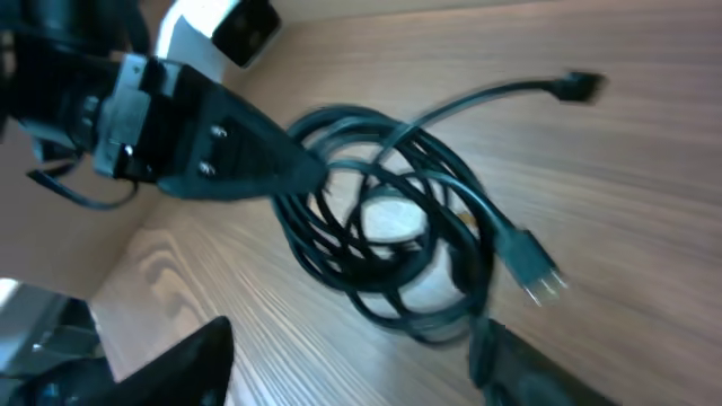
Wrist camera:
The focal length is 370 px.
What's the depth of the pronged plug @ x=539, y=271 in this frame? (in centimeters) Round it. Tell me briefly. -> From the viewpoint of this photo, the pronged plug @ x=539, y=271 is 14 cm away.
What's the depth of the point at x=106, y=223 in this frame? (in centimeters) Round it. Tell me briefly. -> From the viewpoint of this photo, the point at x=106, y=223 is 79 cm away.
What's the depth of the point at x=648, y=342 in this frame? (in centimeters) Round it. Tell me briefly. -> From the viewpoint of this photo, the point at x=648, y=342 is 27 cm away.
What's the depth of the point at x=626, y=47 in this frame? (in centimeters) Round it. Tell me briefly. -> From the viewpoint of this photo, the point at x=626, y=47 is 38 cm away.
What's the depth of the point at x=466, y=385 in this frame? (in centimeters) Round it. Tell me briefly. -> From the viewpoint of this photo, the point at x=466, y=385 is 32 cm away.
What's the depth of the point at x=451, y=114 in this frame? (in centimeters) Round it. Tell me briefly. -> From the viewpoint of this photo, the point at x=451, y=114 is 46 cm away.
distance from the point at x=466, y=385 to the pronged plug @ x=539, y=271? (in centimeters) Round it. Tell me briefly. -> A string stretched from the point at x=466, y=385 to the pronged plug @ x=539, y=271 would measure 22 cm.
